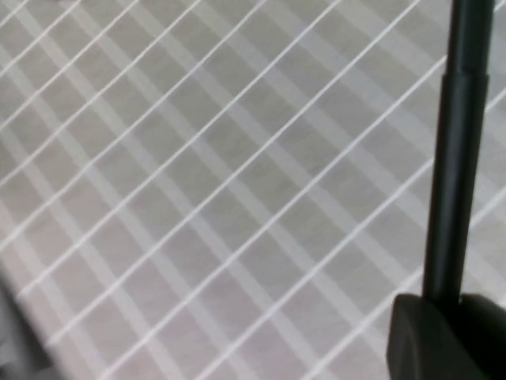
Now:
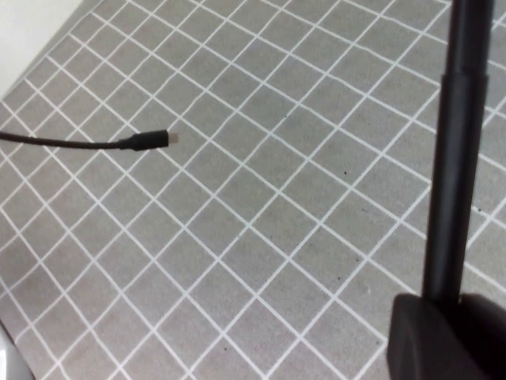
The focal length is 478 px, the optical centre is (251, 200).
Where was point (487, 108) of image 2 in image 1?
hidden
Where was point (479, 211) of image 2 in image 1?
hidden
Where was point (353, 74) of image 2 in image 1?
out of view
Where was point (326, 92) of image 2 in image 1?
out of view
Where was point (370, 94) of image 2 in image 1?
out of view
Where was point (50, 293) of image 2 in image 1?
[4, 166]
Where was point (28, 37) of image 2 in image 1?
out of view
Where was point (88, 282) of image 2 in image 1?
[45, 158]
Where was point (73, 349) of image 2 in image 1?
[27, 224]
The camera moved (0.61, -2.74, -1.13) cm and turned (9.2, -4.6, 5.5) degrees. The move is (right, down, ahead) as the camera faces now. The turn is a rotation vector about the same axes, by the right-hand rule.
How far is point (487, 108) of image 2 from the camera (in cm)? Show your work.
Match in image 1: hidden, so can't triangulate
Depth by eye ≈ 41.9 cm
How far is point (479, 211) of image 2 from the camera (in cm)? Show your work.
Match in image 1: hidden, so can't triangulate
Depth by eye ≈ 37.9 cm
